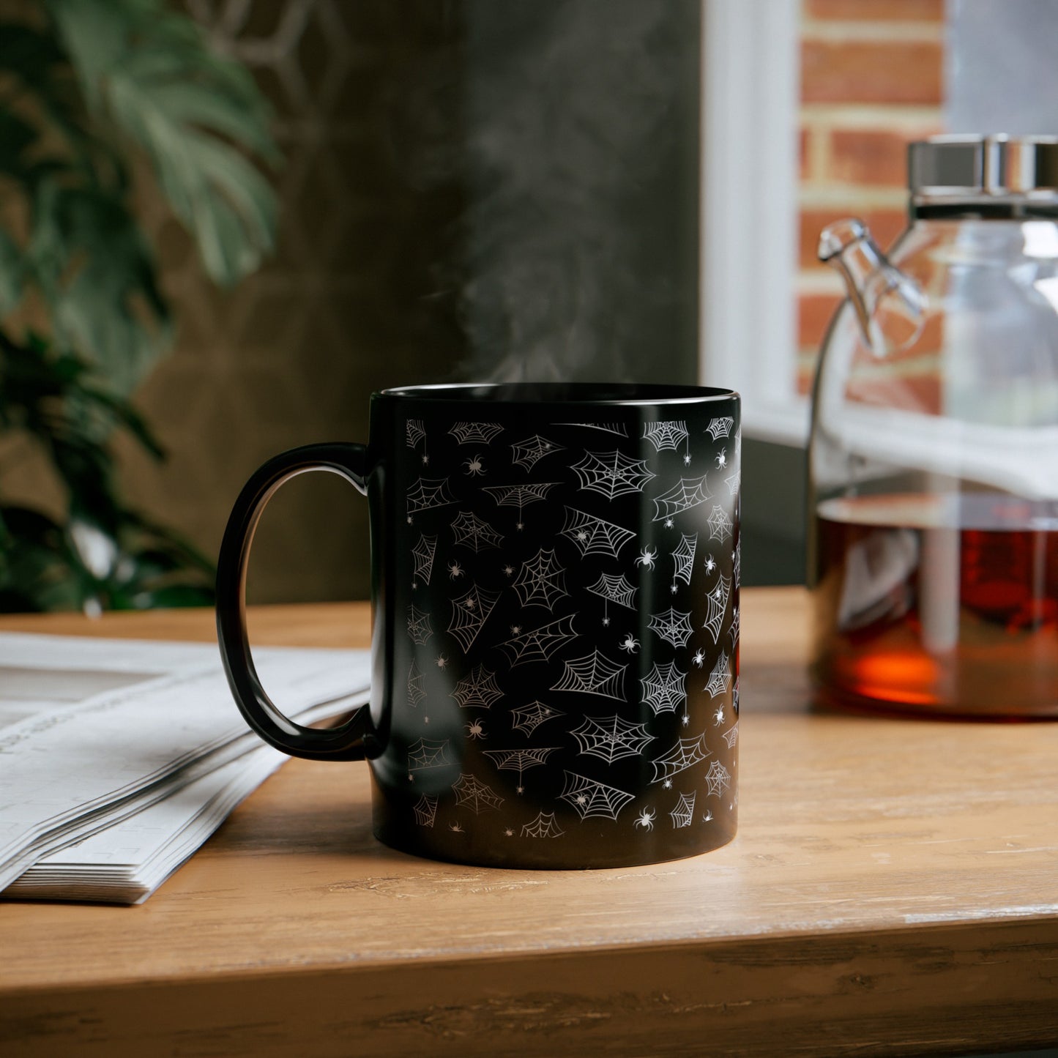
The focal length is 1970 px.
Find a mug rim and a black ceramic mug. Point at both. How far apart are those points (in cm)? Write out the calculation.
Mug rim: at (562, 392), depth ≈ 47.3 cm
Black ceramic mug: at (534, 621), depth ≈ 40.6 cm
Gap across the image ≈ 5.3 cm
Depth gap = 47.3 - 40.6 = 6.7 cm
Straight-line distance = sqrt(gap across the image^2 + depth gap^2) = sqrt(5.3^2 + 6.7^2) = 8.5 cm
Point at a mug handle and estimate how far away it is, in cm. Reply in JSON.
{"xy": [236, 605], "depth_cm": 43.3}
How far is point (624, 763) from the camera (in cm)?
40.8
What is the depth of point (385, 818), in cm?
43.1
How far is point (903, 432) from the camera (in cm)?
57.5
